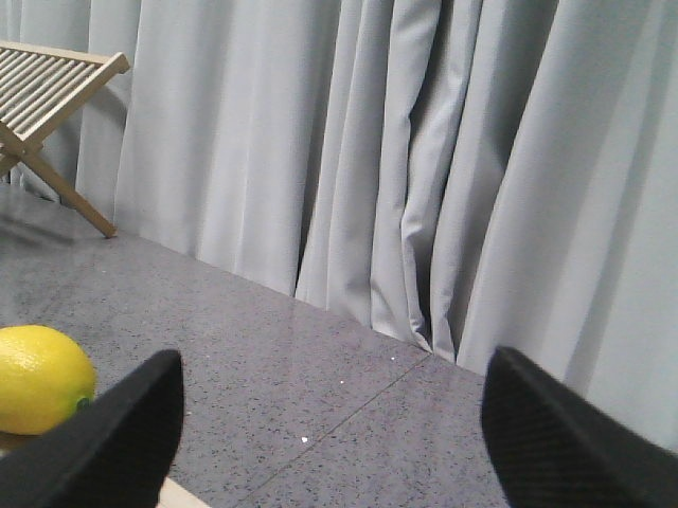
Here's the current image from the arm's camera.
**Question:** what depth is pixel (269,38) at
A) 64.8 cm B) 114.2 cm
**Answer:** A)

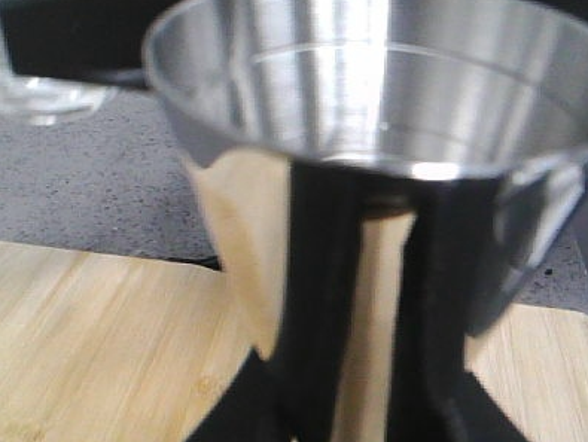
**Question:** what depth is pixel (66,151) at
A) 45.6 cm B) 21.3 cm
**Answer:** A)

